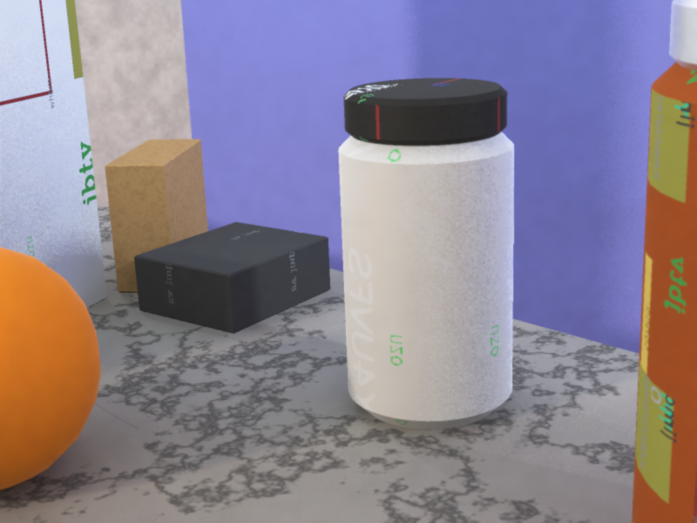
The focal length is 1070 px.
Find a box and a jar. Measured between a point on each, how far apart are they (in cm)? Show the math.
Box: pixel (154, 200), depth ≈ 51.4 cm
Jar: pixel (428, 249), depth ≈ 34.6 cm
Gap in the image plane ≈ 12.2 cm
Depth gap = 51.4 - 34.6 = 16.8 cm
Straight-line distance = √(gap in the image plane² + depth gap²) = √(12.2² + 16.8²) = 20.8 cm
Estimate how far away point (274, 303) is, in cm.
48.8
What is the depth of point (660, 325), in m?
0.232
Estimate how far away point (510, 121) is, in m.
0.654
